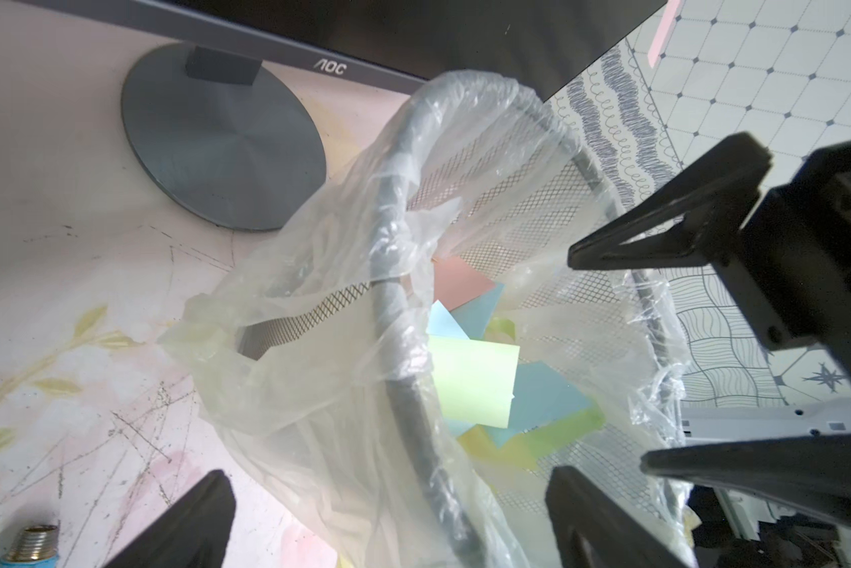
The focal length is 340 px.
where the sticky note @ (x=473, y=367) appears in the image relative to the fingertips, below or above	Above
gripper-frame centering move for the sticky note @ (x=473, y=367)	5.2 cm to the right, then 4.8 cm down
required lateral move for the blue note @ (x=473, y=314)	Right
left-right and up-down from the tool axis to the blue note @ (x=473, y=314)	6.2 cm to the right, then 4.0 cm down
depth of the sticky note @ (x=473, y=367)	21.6 cm
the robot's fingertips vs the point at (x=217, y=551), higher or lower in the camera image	Higher
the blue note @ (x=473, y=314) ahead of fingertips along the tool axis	16.2 cm
